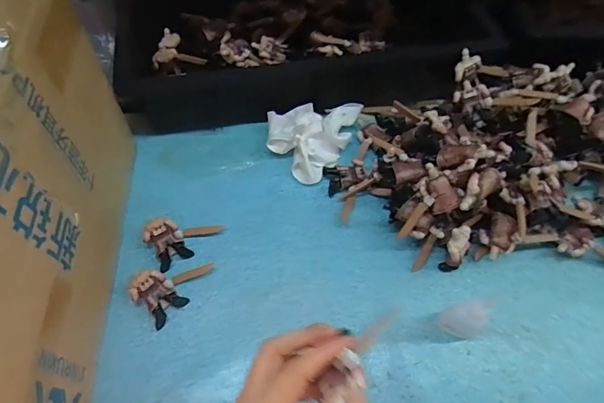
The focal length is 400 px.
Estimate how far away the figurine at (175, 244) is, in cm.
42.8
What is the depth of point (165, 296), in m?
0.392
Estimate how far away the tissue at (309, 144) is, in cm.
48.4
